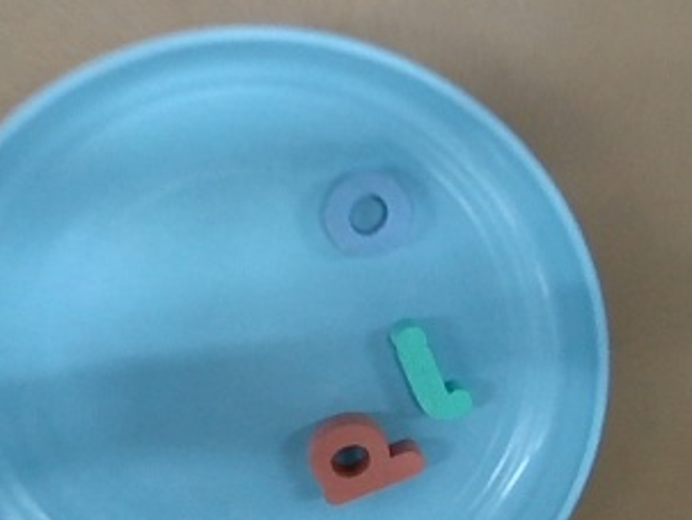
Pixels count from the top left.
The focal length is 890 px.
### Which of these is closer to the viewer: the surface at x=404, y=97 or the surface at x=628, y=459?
The surface at x=404, y=97.

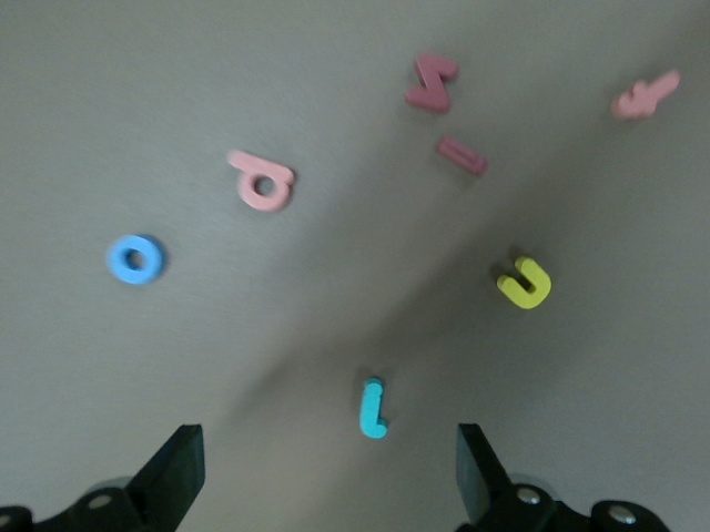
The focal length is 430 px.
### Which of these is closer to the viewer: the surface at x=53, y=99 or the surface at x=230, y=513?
The surface at x=53, y=99.

